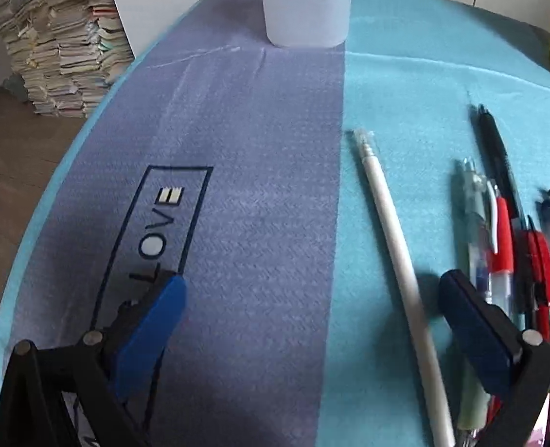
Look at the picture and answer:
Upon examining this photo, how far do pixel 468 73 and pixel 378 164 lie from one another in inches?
5.02

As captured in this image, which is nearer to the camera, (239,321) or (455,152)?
(239,321)

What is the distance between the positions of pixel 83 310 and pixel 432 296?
6.02 inches

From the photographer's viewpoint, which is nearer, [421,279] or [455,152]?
[421,279]

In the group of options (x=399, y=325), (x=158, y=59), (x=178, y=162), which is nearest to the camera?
(x=399, y=325)

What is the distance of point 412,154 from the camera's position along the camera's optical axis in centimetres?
13.7

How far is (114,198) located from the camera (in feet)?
0.468

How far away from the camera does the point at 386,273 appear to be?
112 millimetres

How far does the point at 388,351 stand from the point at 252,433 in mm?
59

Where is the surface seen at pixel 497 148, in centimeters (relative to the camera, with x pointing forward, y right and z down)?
(12.9, 12.4, -3.9)

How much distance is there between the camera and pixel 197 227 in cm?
13.1

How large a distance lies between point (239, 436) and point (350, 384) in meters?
0.045

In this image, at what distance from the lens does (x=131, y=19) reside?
514 millimetres

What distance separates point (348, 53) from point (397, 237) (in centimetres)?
14.5

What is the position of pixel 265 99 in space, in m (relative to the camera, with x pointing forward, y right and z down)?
(0.166, -0.007, -0.073)

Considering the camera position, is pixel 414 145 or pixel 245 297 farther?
pixel 414 145

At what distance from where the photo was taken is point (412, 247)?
115 millimetres

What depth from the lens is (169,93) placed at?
17.9 centimetres

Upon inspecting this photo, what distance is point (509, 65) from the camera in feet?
0.555

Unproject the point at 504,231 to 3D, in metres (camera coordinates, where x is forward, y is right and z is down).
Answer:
(0.103, 0.099, 0.006)

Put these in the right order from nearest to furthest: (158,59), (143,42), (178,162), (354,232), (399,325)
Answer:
(399,325), (354,232), (178,162), (158,59), (143,42)

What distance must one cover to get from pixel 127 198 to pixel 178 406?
102 millimetres

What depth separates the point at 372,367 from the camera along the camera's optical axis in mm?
96
